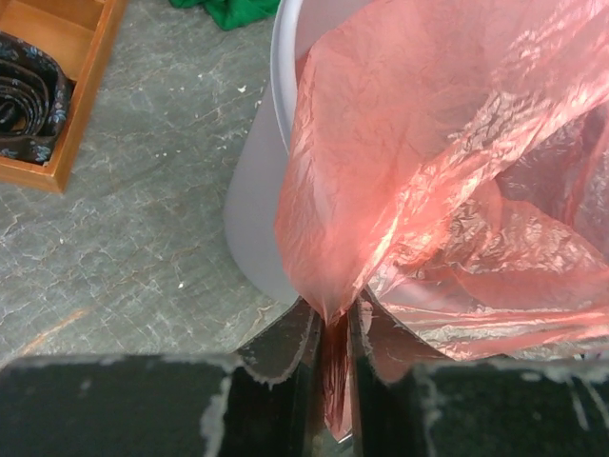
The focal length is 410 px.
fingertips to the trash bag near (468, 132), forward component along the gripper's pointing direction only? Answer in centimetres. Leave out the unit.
6.3
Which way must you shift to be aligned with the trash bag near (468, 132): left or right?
right
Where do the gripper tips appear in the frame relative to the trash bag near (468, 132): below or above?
below
